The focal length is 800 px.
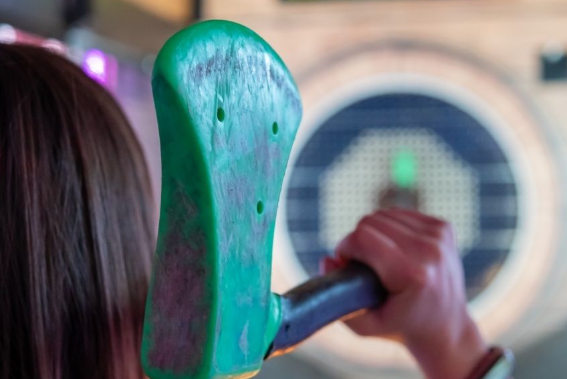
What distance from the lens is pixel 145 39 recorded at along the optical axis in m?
2.65

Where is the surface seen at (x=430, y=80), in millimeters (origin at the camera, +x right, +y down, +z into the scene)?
(522, -386, 2847)

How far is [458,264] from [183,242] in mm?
393

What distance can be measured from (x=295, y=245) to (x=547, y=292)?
90 cm

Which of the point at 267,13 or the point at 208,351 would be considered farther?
the point at 267,13

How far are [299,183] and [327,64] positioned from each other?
1.45 feet

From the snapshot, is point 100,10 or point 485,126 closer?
point 100,10

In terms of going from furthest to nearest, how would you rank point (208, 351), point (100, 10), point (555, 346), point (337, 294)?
point (555, 346)
point (100, 10)
point (337, 294)
point (208, 351)

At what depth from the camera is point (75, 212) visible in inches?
21.2

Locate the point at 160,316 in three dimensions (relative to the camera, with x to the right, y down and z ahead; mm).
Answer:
(-61, 62, 393)

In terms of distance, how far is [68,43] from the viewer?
218 cm

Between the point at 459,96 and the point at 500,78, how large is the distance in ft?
0.50

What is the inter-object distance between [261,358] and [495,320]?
8.04 ft

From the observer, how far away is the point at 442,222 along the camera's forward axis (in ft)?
2.32

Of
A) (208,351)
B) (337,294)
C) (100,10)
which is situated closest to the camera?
(208,351)

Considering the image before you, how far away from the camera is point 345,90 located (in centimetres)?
290

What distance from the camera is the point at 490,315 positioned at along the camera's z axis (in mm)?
2761

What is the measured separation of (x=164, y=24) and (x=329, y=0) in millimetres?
598

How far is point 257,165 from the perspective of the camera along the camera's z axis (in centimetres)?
42

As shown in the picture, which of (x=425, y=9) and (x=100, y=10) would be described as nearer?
(x=100, y=10)

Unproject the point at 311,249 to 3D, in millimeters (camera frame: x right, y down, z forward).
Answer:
(101, 218, 2914)

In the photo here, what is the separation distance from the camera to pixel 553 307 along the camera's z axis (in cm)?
276

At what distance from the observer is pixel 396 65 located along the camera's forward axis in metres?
2.87
